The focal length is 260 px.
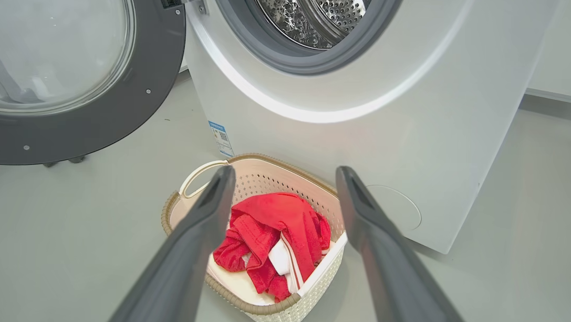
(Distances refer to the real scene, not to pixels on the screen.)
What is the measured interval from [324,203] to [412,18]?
29.5 centimetres

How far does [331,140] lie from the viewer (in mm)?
436

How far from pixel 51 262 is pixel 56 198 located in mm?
257

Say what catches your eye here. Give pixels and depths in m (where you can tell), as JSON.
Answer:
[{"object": "small blue sticker", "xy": [220, 137], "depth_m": 0.692}, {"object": "perforated steel drum", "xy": [318, 3]}, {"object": "washing machine door", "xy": [97, 119], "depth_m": 0.409}]

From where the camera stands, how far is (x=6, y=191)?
0.767 metres

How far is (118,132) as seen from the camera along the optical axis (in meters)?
0.444

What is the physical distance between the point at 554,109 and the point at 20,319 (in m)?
1.395

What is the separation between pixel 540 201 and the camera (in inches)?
20.63

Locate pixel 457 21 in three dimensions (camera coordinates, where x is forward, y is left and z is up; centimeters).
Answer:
(24.0, -16.3, 13.2)

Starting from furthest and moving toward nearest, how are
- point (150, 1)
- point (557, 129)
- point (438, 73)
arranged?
point (557, 129) → point (150, 1) → point (438, 73)

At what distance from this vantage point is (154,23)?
0.393m

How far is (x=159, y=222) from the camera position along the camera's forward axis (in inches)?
23.85

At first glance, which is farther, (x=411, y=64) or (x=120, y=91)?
(x=120, y=91)

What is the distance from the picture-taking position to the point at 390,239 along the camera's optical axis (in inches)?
2.83

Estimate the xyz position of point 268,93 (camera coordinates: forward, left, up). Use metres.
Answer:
(0.488, 0.035, 0.130)

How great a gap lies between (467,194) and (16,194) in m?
1.171

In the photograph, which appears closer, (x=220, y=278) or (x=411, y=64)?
(x=411, y=64)

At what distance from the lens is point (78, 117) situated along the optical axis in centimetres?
38.8
